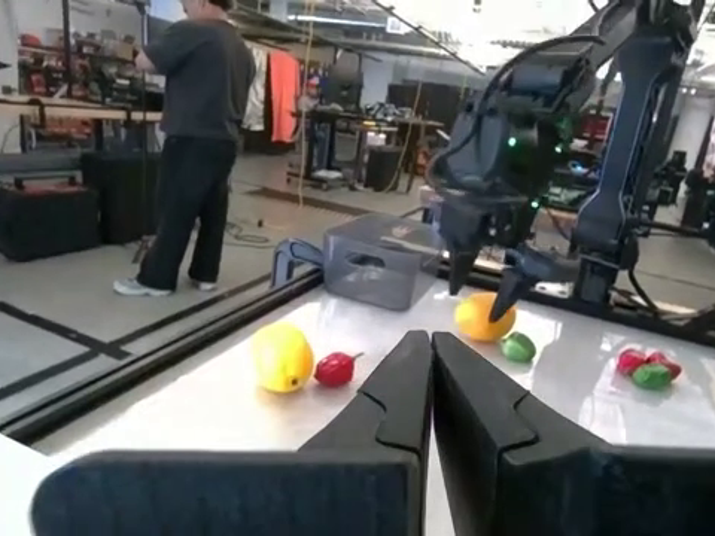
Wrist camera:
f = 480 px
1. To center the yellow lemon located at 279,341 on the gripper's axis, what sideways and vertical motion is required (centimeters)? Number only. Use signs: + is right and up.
(-10.4, -13.7)
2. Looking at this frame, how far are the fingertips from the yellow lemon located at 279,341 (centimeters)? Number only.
31.4
